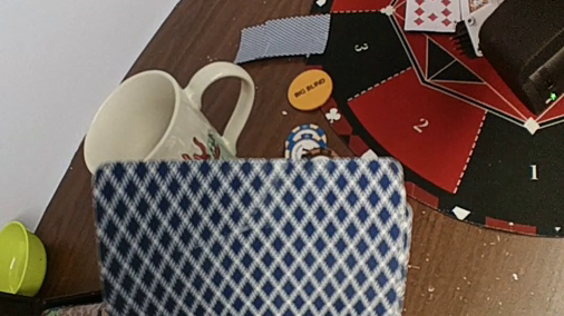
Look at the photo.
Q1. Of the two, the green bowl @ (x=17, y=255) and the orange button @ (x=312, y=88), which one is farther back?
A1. the green bowl

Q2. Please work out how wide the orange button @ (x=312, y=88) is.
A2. ~4.9 cm

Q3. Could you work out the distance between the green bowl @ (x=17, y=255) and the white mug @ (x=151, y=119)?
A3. ~32.9 cm

